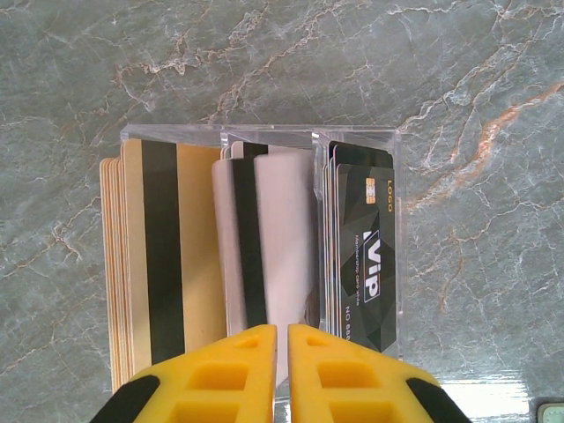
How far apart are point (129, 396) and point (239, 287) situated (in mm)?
67

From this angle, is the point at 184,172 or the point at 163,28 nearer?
the point at 184,172

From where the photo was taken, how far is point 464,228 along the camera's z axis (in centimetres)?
17.9

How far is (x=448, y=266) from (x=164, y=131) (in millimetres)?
164

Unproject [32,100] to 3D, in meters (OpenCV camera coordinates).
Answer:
(-0.128, -0.058, 0.179)

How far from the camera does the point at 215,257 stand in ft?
0.434

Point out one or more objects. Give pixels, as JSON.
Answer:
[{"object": "clear stand", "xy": [264, 134]}]

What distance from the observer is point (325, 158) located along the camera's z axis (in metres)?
0.129

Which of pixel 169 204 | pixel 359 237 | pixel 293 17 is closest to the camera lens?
pixel 169 204

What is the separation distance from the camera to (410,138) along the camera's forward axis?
0.178 metres

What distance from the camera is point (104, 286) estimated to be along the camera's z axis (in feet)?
0.599

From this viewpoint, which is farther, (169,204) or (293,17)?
(293,17)

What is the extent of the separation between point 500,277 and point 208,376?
0.171 meters

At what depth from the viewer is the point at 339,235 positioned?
0.429 ft

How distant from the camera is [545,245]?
179mm

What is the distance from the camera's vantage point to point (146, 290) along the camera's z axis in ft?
0.373

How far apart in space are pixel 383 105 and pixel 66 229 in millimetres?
178

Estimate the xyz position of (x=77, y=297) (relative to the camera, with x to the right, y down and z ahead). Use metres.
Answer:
(-0.106, 0.045, 0.183)
